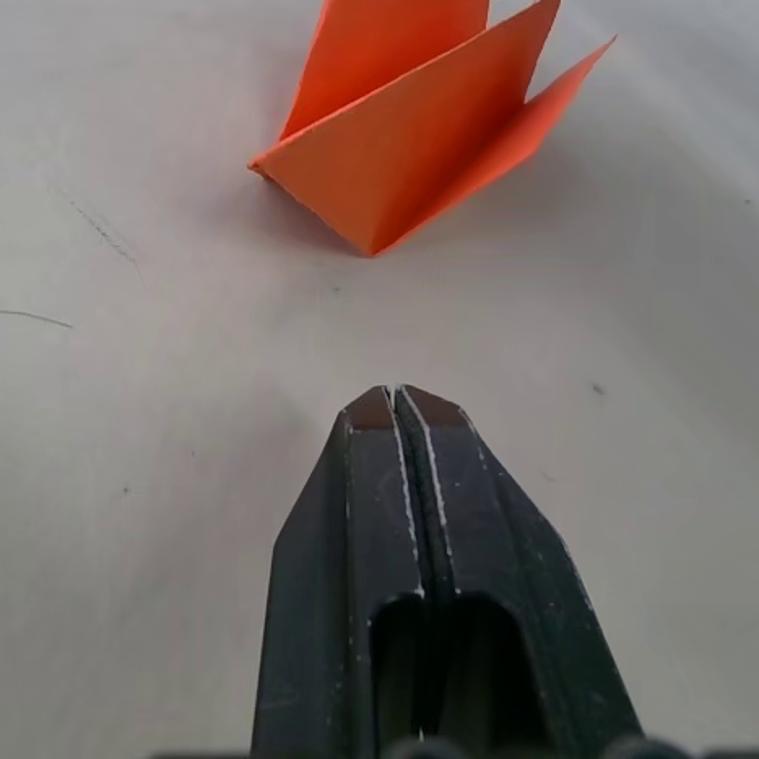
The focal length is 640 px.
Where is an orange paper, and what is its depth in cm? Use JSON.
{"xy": [413, 112], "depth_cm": 13.3}
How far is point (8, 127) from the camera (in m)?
0.134
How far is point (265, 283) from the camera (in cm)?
13.4
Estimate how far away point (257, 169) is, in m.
0.141
